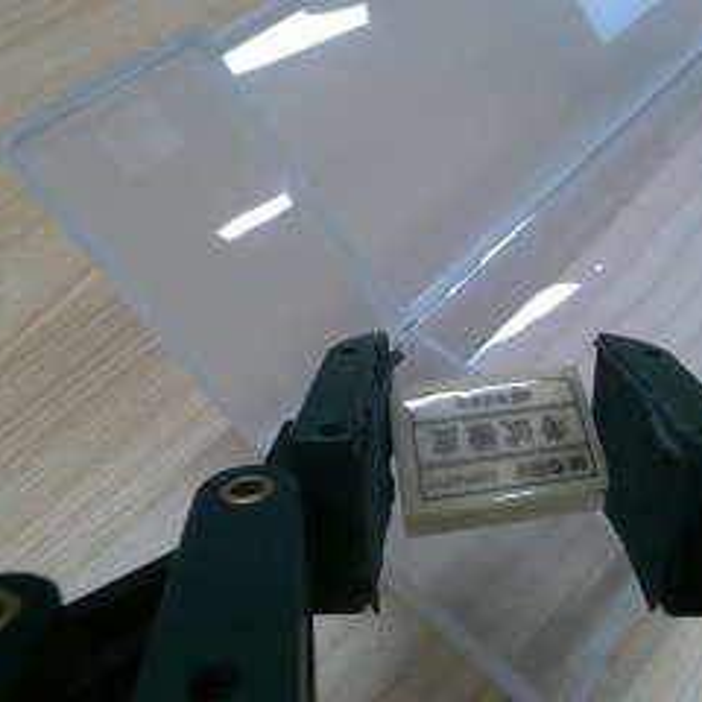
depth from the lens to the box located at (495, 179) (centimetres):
15.7
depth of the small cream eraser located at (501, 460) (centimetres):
9.0
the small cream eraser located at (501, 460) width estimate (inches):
1.2
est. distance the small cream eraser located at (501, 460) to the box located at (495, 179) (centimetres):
8.9
